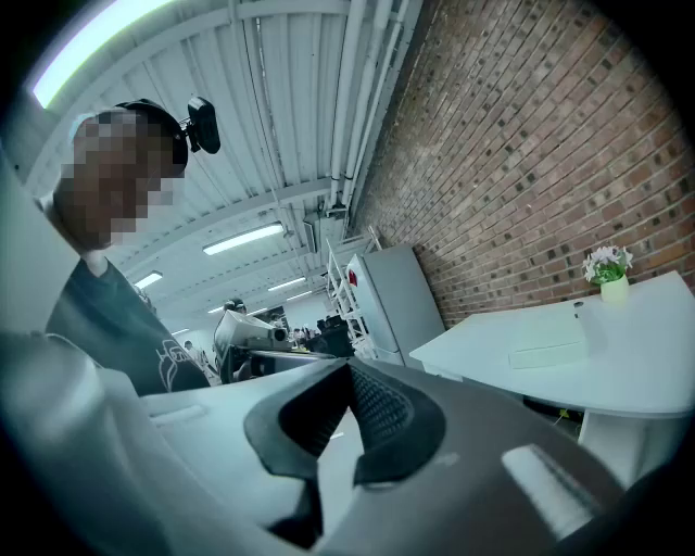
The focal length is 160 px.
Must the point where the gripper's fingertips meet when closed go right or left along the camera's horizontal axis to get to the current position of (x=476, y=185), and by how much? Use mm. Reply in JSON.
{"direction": "right", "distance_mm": 759}

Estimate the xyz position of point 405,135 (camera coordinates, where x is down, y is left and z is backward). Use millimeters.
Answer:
(-1143, -478, -1048)

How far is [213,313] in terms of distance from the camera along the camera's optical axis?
3897mm

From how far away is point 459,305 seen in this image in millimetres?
1162

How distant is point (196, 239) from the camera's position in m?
2.135

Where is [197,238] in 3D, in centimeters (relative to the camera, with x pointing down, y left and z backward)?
(-62.7, 247.9, -213.7)

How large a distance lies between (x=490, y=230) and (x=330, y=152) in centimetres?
191.7

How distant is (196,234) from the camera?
1786mm

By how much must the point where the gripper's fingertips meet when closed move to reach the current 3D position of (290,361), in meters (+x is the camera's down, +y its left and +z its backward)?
(0.037, 0.052, -0.051)

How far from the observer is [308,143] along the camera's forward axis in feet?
5.078

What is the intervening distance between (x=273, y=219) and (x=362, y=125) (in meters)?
2.013

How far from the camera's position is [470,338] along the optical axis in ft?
2.331

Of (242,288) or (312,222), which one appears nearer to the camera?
(312,222)

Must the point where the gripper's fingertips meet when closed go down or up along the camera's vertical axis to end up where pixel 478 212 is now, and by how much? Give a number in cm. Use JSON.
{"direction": "up", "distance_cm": 43.6}

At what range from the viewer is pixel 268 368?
16.6cm

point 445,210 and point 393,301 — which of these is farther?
point 393,301

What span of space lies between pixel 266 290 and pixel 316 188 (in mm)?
2685

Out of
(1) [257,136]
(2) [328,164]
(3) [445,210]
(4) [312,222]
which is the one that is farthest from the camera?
(4) [312,222]

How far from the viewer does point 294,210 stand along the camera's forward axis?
8.502 feet

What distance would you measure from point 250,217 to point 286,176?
3.058 feet

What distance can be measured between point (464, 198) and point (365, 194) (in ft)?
4.843

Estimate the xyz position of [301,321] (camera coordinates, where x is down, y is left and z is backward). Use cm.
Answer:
(103.9, 102.3, -357.5)

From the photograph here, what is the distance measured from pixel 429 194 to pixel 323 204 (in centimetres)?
190.8

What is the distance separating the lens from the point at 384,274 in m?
1.343

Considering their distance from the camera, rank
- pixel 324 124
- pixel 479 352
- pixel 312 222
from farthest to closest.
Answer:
1. pixel 312 222
2. pixel 324 124
3. pixel 479 352

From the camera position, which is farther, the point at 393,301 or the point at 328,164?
the point at 328,164

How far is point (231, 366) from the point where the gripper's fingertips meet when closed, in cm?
16.1
